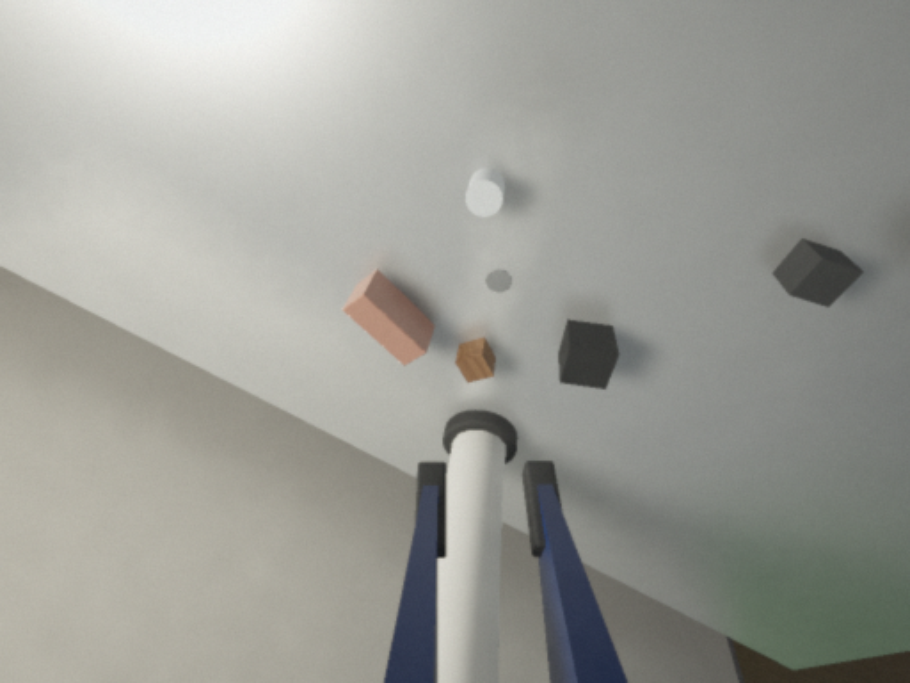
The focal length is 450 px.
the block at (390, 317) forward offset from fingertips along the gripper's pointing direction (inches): 9.0
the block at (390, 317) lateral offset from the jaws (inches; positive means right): -2.5
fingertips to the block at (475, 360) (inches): 12.2
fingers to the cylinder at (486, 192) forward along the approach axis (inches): 9.7
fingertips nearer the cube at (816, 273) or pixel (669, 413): cube at (816, 273)
